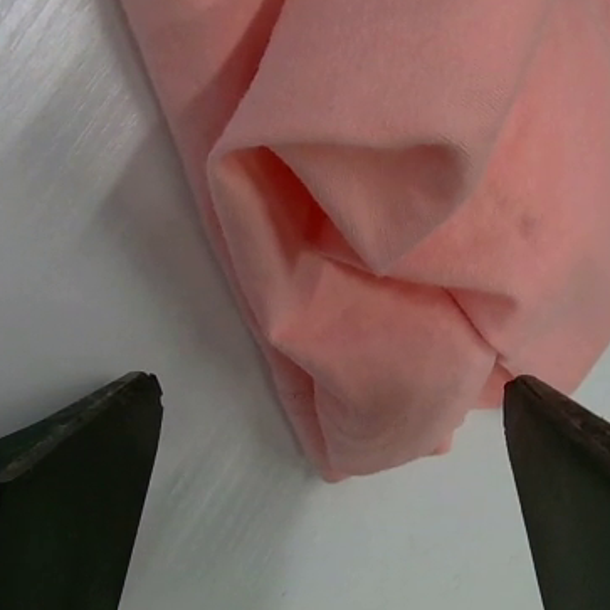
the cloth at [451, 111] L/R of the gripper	right
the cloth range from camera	114 millimetres
